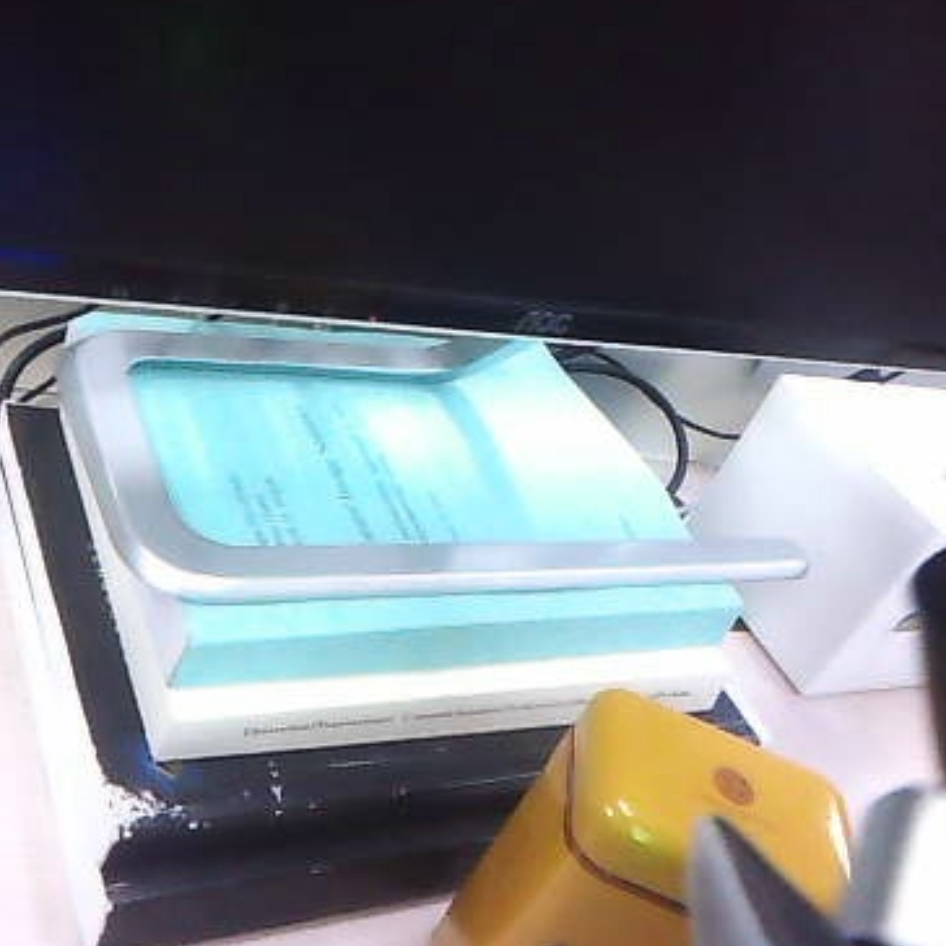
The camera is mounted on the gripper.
Do you know how far the fingertips are from the yellow tin at (573,897)? (in millimetres)
Answer: about 278 mm
